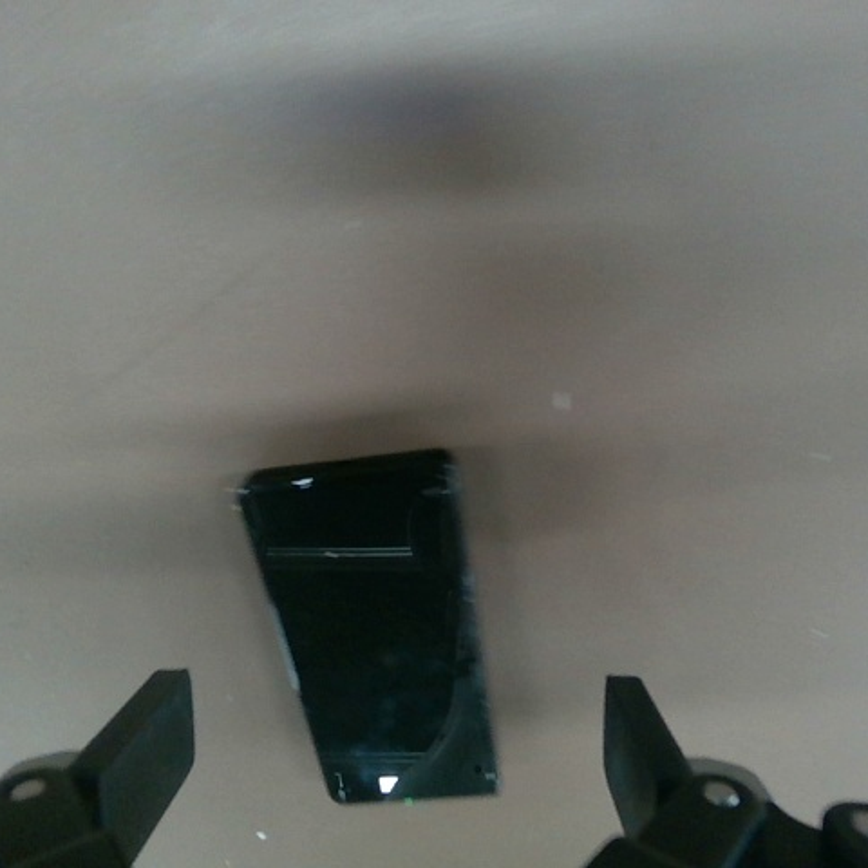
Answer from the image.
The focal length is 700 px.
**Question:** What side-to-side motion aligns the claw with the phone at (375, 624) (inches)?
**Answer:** 0.6 inches to the left

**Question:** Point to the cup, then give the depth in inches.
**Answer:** not in frame

